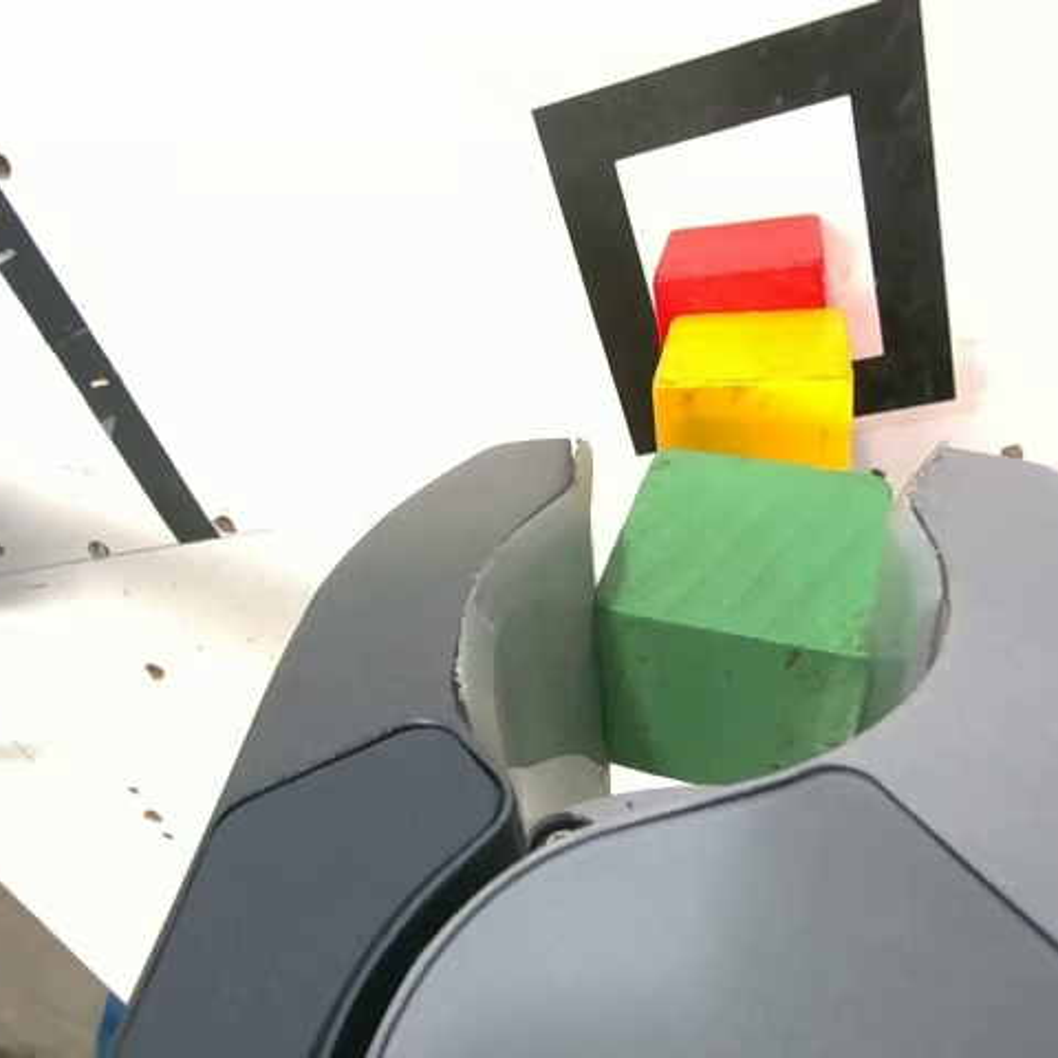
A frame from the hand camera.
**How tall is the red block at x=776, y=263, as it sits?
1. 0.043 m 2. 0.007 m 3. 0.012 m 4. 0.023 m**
1.

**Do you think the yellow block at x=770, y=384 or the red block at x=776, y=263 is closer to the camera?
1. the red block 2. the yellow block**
2.

